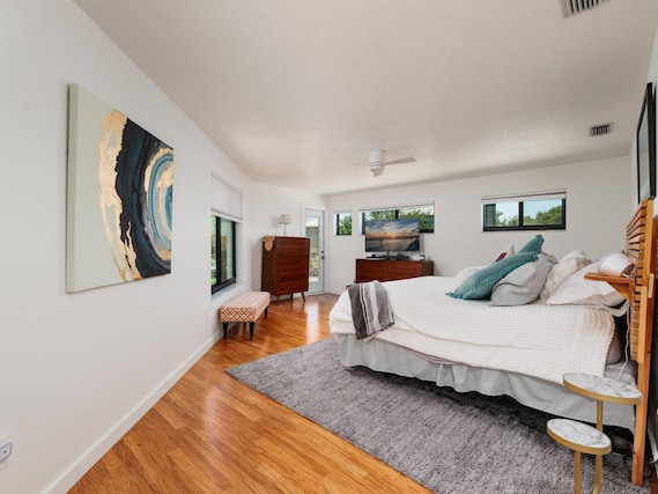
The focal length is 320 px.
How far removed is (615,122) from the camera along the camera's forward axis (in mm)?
2898

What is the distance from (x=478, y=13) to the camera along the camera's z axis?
5.16ft

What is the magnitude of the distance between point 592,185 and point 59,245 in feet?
18.4

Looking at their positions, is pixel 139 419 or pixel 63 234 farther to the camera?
pixel 139 419

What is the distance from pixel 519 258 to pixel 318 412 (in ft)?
5.86

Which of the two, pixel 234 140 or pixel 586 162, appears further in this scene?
pixel 586 162

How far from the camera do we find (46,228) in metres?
1.38

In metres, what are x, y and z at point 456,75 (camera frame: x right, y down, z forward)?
(0.87, -1.17, 2.15)

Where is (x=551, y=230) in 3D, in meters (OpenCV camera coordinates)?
(3.28, -0.24, 4.63)

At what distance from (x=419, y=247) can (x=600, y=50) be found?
13.7 ft

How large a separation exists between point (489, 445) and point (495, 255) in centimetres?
396

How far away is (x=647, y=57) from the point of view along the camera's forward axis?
190 centimetres

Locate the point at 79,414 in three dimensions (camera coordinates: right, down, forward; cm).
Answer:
(-123, 83, 158)

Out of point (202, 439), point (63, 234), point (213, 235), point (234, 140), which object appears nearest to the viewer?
point (63, 234)

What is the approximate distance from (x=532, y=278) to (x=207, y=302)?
301 centimetres

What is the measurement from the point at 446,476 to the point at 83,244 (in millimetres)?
2106

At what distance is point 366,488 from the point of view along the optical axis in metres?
1.49

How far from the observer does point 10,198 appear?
120 centimetres

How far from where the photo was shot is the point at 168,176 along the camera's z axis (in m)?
2.44

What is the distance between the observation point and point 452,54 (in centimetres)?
192

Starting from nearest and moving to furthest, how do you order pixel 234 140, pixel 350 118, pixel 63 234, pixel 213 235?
pixel 63 234
pixel 350 118
pixel 234 140
pixel 213 235

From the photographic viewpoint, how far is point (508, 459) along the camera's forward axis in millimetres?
1640
